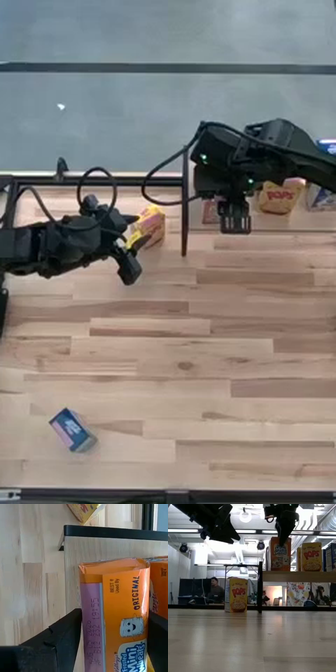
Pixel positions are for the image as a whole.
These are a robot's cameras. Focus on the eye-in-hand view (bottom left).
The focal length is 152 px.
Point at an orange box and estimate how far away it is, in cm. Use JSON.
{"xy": [115, 611], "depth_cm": 8.3}
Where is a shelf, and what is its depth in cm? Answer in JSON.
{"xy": [99, 550], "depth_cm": 20.1}
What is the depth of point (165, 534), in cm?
18.8
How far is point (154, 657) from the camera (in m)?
0.082
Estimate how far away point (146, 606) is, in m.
0.085
